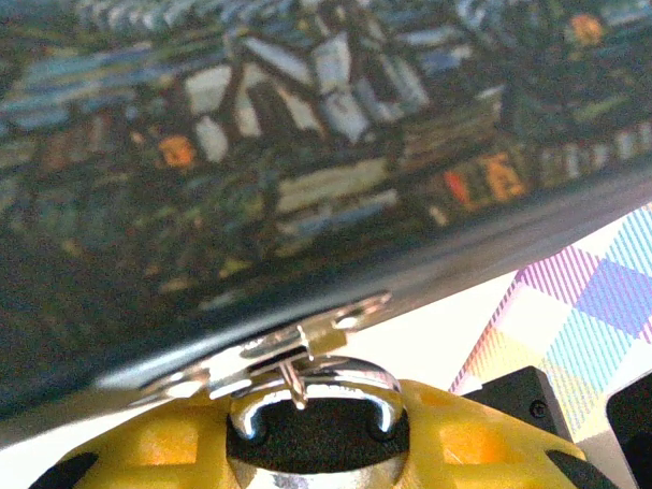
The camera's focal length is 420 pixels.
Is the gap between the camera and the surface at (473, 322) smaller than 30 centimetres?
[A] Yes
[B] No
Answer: B
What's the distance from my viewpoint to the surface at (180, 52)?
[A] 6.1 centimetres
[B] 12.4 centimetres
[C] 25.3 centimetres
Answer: A
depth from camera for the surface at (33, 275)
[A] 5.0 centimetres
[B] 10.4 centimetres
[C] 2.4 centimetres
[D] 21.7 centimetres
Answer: A
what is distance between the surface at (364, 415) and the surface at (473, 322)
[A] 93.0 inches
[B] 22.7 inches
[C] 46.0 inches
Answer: B
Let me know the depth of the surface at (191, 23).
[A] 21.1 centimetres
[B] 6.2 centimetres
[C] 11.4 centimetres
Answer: B
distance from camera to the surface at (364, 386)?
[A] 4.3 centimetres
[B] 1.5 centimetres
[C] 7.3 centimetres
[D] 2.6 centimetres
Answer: C
